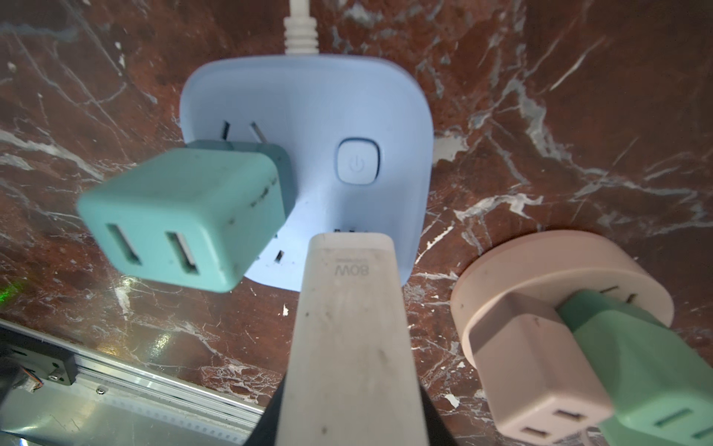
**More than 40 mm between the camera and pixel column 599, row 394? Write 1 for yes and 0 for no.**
1

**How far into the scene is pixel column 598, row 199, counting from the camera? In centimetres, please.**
Approx. 12.7 cm

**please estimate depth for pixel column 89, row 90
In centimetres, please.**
Approx. 12.3 cm

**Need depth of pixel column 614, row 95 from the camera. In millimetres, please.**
Approx. 103 mm

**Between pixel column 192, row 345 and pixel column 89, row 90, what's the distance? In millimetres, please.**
Approx. 210 mm

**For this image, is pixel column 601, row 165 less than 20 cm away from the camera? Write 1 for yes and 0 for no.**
1

